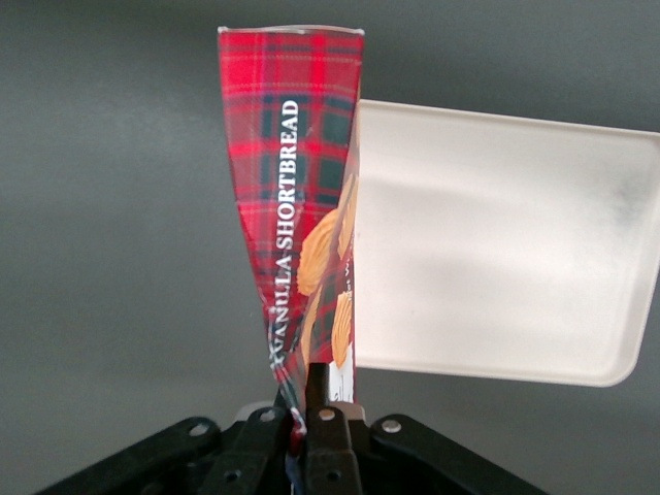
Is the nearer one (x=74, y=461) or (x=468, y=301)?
(x=468, y=301)

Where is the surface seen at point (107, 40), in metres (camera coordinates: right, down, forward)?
(-0.213, -0.200, 0.375)

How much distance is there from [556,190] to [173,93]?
38.9cm

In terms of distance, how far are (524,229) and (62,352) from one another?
1.649ft

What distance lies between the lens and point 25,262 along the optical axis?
0.409 m

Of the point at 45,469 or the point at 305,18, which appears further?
the point at 45,469

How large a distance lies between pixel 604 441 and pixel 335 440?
0.492m

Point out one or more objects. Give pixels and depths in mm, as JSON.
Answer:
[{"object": "red cookie box", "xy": [299, 197], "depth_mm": 113}, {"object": "tray", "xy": [495, 248], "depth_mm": 410}]

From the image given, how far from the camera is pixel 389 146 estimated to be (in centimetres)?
39.3

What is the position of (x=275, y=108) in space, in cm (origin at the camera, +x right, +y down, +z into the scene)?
(-1.6, -4.0, 11.0)

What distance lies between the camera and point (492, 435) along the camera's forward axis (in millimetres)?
447

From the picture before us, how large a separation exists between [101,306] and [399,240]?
31.9cm

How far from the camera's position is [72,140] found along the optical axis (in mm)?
390

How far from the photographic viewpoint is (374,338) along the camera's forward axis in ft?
1.389

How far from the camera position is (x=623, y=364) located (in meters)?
0.430

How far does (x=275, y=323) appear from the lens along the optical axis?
115mm

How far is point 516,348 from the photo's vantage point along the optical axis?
1.401 ft
